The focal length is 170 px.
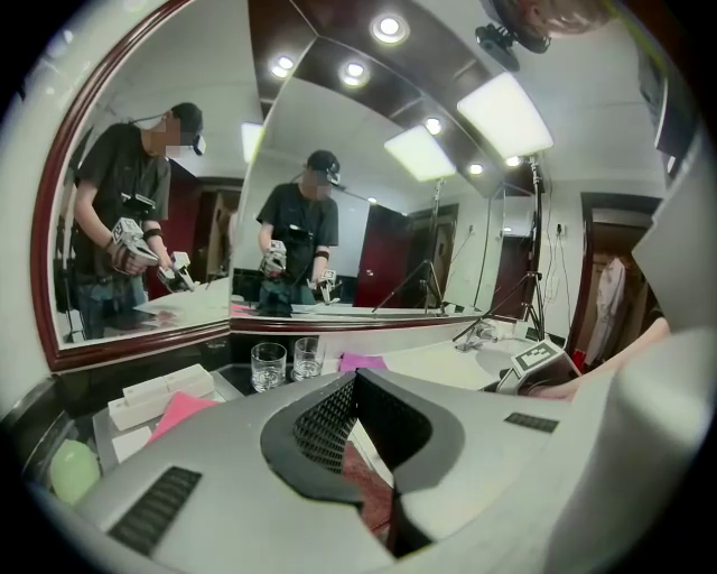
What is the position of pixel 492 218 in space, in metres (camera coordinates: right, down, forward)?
(1.271, -0.614, 1.256)

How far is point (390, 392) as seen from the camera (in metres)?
0.07

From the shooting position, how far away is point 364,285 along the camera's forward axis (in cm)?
208.2

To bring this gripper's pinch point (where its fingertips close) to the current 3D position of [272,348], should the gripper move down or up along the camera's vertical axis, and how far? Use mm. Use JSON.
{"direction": "down", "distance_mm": 97}

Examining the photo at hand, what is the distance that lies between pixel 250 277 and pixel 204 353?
4.930ft

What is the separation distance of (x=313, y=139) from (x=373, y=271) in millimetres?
1575

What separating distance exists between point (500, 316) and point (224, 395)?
59.83 inches

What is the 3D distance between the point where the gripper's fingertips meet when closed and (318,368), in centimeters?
35.1

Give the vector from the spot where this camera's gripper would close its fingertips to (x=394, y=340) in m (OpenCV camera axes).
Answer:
(0.141, 0.156, 0.496)

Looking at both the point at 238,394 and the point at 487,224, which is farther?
the point at 487,224

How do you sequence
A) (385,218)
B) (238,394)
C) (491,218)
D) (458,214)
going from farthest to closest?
(385,218), (458,214), (491,218), (238,394)

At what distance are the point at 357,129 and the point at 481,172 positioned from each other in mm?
1004

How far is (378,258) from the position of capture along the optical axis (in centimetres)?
211.3

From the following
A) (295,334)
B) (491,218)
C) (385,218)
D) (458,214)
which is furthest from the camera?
(385,218)

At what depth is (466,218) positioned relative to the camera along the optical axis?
150.0 centimetres

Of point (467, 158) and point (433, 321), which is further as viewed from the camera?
point (467, 158)

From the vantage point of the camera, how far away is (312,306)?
106.5 cm

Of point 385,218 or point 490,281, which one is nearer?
point 490,281

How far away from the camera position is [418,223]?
86.98 inches

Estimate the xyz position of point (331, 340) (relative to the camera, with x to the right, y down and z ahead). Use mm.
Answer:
(-71, 166, 485)

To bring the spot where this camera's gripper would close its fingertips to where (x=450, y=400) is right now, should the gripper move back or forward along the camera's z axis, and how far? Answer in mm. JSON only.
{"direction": "back", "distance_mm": 53}

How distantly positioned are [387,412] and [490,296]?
168.1 cm

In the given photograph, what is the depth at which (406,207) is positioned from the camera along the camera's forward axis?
7.451ft

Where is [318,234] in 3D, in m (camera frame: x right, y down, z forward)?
(-0.229, -0.312, 1.033)

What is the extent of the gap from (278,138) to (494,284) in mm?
2389

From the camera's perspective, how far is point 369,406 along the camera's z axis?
86 mm

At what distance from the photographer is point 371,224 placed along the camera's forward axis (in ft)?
6.60
